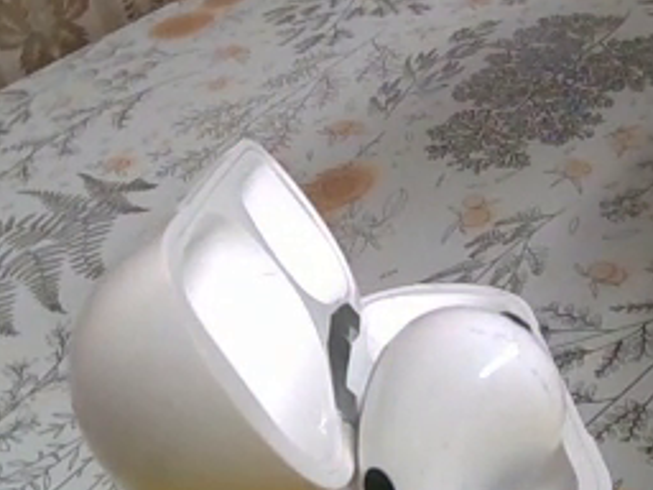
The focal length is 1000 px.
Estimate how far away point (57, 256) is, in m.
0.41
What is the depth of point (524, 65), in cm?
48.7
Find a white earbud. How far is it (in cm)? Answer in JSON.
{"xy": [465, 412], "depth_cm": 6.9}
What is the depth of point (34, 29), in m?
0.59
